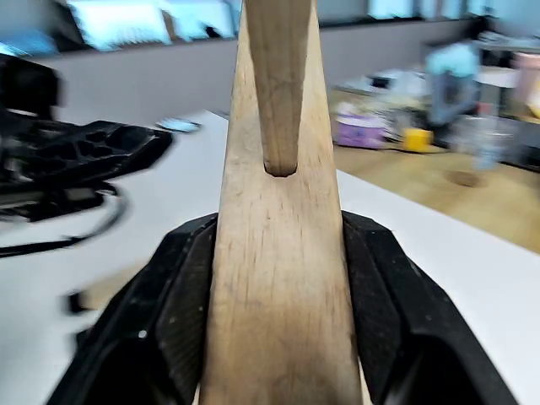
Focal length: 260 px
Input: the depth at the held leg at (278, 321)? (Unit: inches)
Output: 2.8
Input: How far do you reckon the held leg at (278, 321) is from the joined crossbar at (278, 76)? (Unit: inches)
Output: 2.4
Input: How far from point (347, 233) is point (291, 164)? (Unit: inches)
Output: 1.1
